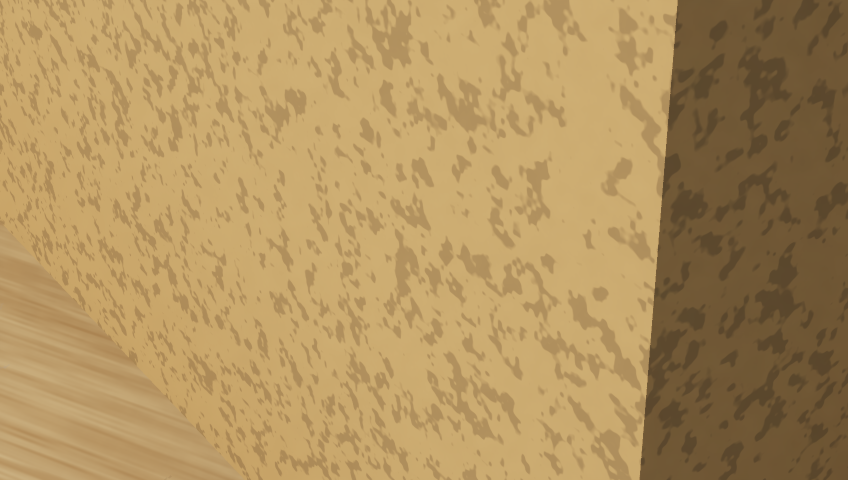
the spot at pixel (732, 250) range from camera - 0.20 meters
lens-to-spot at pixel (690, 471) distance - 0.21 meters
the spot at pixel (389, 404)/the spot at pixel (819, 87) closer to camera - The spot at pixel (819, 87)
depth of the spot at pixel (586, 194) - 0.19 meters
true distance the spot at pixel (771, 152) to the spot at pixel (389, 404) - 0.09 meters
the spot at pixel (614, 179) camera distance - 0.19 meters
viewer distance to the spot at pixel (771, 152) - 0.19 meters
